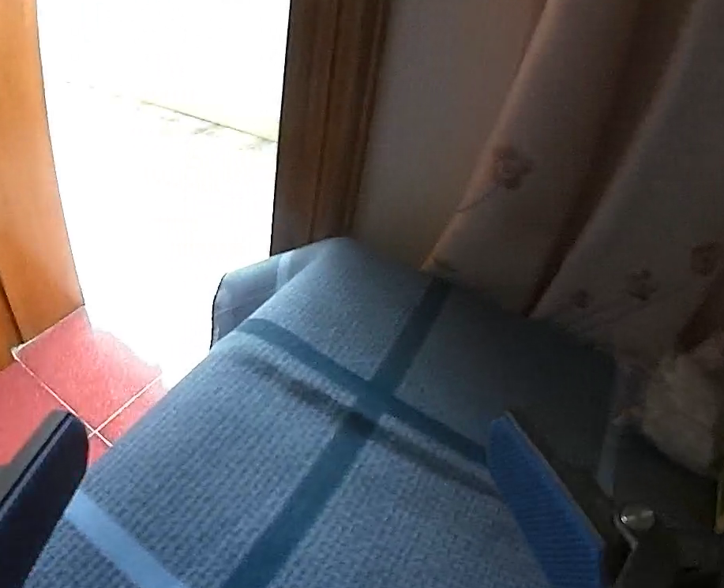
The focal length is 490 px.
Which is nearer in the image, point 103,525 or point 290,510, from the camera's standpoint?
point 103,525

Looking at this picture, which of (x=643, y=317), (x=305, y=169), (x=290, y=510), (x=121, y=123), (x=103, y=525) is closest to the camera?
(x=103, y=525)

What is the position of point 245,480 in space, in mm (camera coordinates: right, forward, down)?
(-37, 149, 62)

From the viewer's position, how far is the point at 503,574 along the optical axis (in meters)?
0.142

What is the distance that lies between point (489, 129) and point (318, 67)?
10.8cm

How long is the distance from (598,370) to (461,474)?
10.4cm

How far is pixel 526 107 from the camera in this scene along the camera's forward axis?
0.581 feet

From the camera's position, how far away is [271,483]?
0.151 meters

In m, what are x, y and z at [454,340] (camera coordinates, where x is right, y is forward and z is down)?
(0.043, 0.223, 0.022)

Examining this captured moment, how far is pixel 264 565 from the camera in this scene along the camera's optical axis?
129 mm

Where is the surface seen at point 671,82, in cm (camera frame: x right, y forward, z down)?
(12.1, 14.2, -7.6)

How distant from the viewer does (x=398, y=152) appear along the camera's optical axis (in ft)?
0.891

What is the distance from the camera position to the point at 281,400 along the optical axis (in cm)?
17.8

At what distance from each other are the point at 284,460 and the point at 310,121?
0.207 metres

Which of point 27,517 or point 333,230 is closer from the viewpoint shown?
point 27,517

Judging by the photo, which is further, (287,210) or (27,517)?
(287,210)

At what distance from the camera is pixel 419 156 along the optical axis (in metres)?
0.265

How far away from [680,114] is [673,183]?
0.031 meters

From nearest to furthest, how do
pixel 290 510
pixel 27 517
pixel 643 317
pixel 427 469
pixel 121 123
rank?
pixel 27 517 < pixel 290 510 < pixel 427 469 < pixel 643 317 < pixel 121 123

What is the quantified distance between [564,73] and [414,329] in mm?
130

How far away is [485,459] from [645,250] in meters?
0.118

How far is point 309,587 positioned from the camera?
0.127 metres

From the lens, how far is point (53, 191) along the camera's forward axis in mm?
895
